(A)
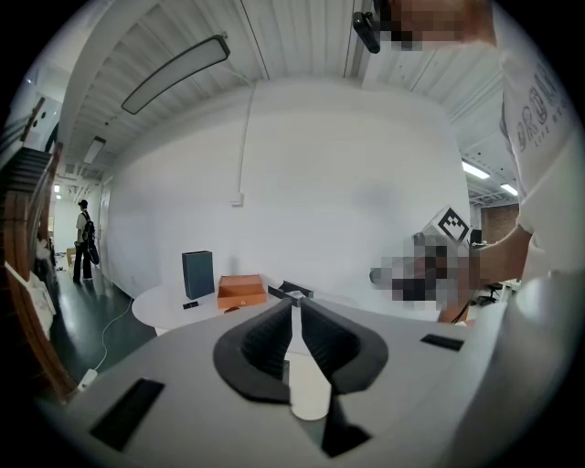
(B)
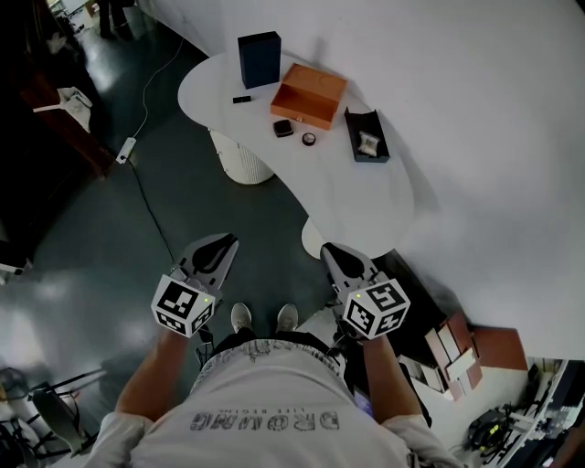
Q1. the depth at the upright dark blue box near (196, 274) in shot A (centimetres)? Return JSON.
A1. {"value_cm": 61}

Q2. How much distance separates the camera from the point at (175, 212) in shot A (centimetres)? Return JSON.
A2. {"value_cm": 100}

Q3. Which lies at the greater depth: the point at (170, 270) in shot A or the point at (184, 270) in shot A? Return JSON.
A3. {"value": "point at (170, 270) in shot A"}

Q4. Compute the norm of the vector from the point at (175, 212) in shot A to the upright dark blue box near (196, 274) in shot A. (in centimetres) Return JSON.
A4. {"value_cm": 78}

